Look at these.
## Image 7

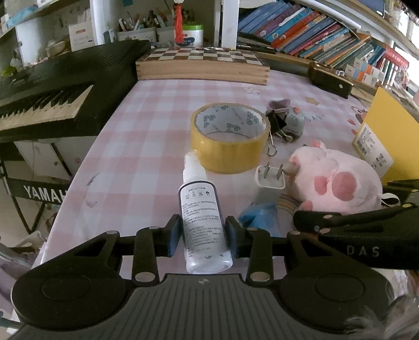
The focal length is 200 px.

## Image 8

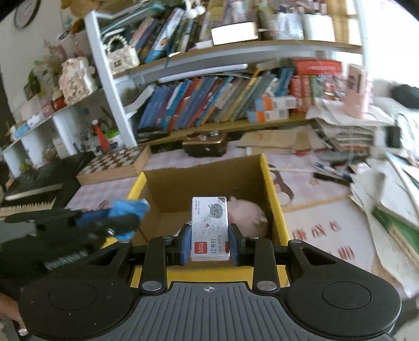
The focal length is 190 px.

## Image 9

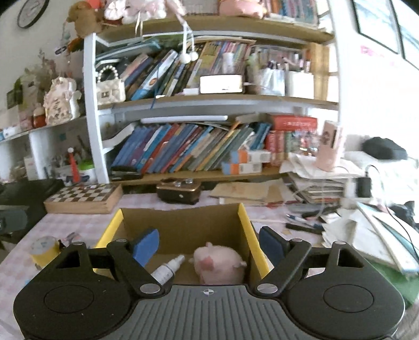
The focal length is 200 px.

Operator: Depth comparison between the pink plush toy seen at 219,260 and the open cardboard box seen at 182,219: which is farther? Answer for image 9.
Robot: the open cardboard box
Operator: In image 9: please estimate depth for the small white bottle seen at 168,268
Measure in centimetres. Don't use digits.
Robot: thirty-two centimetres
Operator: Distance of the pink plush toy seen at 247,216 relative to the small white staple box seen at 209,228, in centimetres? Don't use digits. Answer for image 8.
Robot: fifteen centimetres
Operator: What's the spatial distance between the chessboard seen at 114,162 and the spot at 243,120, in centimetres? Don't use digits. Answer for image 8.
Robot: fifty centimetres
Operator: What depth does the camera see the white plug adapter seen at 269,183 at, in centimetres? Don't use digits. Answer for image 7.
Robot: seventeen centimetres
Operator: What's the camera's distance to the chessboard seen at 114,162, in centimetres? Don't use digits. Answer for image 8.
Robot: sixty-three centimetres
